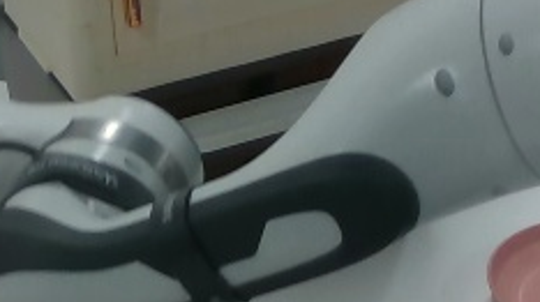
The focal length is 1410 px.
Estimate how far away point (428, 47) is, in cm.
65.1
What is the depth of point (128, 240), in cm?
69.7
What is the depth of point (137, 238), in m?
0.695
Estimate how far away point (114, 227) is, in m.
0.710
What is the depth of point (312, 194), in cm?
65.7
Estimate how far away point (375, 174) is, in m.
0.647
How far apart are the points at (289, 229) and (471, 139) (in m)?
0.094
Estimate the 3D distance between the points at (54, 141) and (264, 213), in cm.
17.4
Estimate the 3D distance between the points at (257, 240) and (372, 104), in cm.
8.5
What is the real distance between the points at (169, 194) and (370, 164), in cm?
16.5
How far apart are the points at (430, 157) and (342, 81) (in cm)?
5.8
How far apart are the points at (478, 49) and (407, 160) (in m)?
0.060
